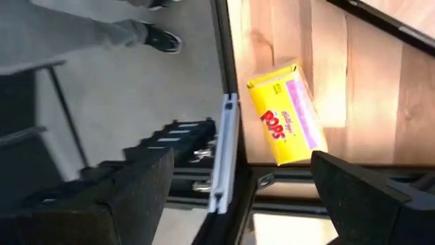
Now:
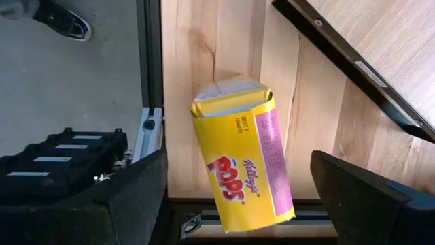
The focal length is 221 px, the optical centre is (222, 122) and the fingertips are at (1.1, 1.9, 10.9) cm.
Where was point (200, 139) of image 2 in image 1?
[254, 101]
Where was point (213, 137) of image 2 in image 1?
[261, 99]
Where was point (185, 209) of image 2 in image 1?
[260, 170]
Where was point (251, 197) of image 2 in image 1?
[290, 136]
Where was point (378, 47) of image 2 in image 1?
[422, 7]
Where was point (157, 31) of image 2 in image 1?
[228, 37]
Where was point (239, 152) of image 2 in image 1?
[277, 107]
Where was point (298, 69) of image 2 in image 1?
[348, 44]
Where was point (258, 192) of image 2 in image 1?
[294, 132]
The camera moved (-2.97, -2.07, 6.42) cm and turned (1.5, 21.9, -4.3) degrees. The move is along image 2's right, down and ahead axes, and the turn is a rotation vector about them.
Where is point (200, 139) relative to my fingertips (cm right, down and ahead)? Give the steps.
Same point in image 1: (254, 101)
Lens distortion: small
Corrected for the turn = (254, 101) rotated by (-1.5, -21.9, 4.3) degrees = (170, 106)
Parallax in y = 106 - 139 = -33 px
Pixels from centre = 106 - 122 = -16 px
Depth = (focal length * move down - pixels from centre * move ahead) / parallax = (221 * (-2.07) - (-16) * 6.42) / (-33) = (-457.47 - (-102.72)) / (-33) = -354.75 / (-33) = 10.8 cm
Right of the camera = (x - centre x) * depth / focal length = (200 - 222) * 10.8 / 221 = -1.1 cm
Down from the camera = (y - centre y) * depth / focal length = (139 - 122) * 10.8 / 221 = 0.8 cm
Offset = (right, down, depth) - fingertips = (-1.1, 0.8, 10.8) - (1.1, 1.9, 10.9) = (-2.2, -1.1, -0.1) cm
Is that point where the fingertips would close? maybe
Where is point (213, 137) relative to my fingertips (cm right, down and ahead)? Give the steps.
Same point in image 1: (261, 99)
Lens distortion: small
Corrected for the turn = (261, 99) rotated by (-1.5, -21.9, 4.3) degrees = (177, 105)
Parallax in x = 177 - 213 = -36 px
Pixels from centre = 177 - 222 = -45 px
Depth = (focal length * move right - pixels from centre * move ahead) / parallax = (221 * (-2.97) - (-45) * 6.42) / (-36) = (-656.37 - (-288.9)) / (-36) = -367.47 / (-36) = 10.2 cm
Right of the camera = (x - centre x) * depth / focal length = (213 - 222) * 10.2 / 221 = -0.4 cm
Down from the camera = (y - centre y) * depth / focal length = (137 - 122) * 10.2 / 221 = 0.7 cm
Offset = (right, down, depth) - fingertips = (-0.4, 0.7, 10.2) - (1.1, 1.9, 10.9) = (-1.5, -1.2, -0.7) cm
Is that point where the fingertips would close? maybe
